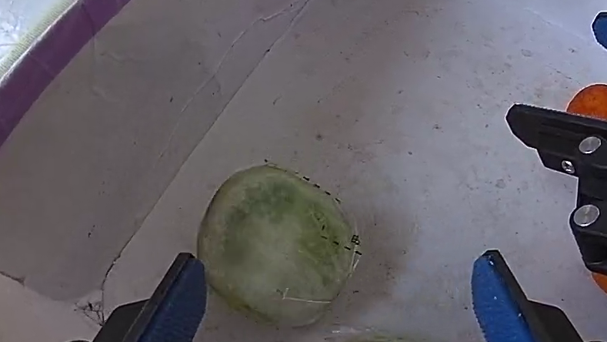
Operator: what is distance of the green fruit near (278, 244) to the camera
Reply in plain English.
Robot: 173mm, roughly.
Operator: What is the depth value of the orange near (602, 102)? Reply in plain English.
Robot: Close to 188mm.
Operator: Looking at the green fruit near (278, 244), how wide is it? Reply in plain English.
Robot: roughly 59mm
